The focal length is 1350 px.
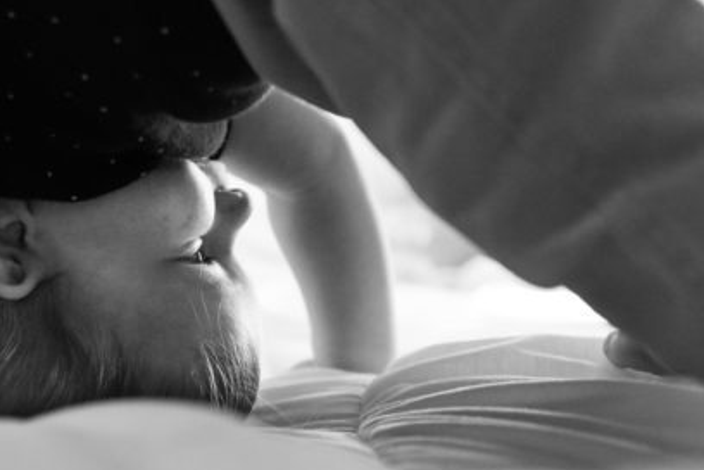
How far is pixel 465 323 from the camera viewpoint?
1240 mm

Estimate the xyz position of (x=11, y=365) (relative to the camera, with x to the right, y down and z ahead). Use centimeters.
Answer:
(-20, 8, 80)

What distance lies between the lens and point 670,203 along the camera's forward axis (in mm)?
418

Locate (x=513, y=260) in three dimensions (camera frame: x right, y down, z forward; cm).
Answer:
(6, 1, 49)

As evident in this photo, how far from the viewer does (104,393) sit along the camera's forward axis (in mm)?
783

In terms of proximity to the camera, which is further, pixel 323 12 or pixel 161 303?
pixel 161 303

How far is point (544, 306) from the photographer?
4.39ft

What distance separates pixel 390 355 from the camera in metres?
1.06

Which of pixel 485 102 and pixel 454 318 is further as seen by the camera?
pixel 454 318

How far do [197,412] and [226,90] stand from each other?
1.16 ft

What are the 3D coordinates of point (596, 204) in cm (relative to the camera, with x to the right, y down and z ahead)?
(8, -1, 44)

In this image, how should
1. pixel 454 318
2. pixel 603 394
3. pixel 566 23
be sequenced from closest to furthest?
pixel 566 23 < pixel 603 394 < pixel 454 318

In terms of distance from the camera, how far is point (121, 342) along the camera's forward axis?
2.61ft

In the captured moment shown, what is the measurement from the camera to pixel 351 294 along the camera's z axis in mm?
1039

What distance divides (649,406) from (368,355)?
42 cm

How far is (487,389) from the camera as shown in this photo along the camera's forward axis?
29.5 inches

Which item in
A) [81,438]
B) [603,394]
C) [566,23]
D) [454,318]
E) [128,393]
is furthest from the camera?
[454,318]

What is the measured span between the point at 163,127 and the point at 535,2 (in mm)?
360

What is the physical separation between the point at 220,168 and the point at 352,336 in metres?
0.17

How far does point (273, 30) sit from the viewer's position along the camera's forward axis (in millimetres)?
579

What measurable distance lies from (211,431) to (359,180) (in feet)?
2.21

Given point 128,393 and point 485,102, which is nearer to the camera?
point 485,102

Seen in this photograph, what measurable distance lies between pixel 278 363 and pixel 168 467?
0.75 m
